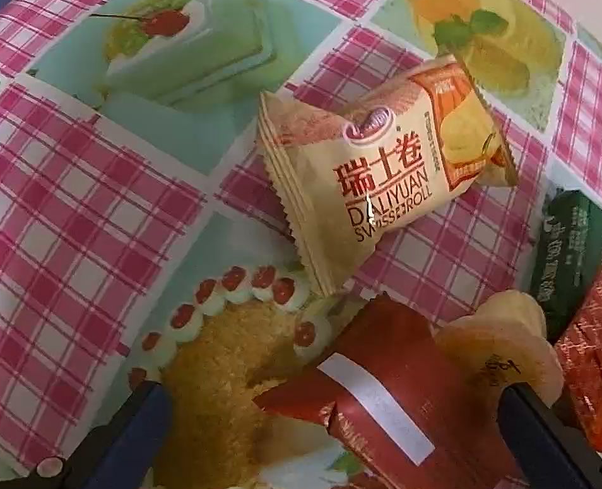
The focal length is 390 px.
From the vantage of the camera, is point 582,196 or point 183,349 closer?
point 183,349

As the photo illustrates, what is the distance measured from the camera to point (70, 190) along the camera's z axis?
129mm

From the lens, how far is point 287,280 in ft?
0.441

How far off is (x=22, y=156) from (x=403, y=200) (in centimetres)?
15.0

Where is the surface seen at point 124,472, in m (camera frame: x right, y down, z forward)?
(-0.043, 0.053, 0.074)

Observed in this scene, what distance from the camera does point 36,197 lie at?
0.125 metres

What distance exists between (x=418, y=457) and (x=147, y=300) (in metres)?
0.100

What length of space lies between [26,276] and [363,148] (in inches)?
4.89

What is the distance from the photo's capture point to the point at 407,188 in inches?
4.65

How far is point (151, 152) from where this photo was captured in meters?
0.139

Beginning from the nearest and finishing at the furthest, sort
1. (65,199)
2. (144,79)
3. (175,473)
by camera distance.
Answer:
(175,473) → (65,199) → (144,79)

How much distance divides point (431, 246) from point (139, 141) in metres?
0.123

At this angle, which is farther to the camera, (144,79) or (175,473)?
(144,79)

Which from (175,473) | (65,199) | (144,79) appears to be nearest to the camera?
(175,473)

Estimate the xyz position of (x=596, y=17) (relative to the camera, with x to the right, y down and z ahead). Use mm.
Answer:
(237, -198, 211)

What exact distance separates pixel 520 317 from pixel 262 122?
0.106 meters

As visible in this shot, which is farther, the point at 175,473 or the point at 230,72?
the point at 230,72

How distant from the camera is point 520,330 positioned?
0.328 ft

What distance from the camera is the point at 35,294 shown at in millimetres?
115

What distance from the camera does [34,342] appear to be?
0.111m

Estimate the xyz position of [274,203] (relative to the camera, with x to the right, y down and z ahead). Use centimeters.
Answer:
(-1.0, -1.5, 14.2)

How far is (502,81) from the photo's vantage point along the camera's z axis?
18.5 cm

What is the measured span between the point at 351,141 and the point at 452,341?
0.070m
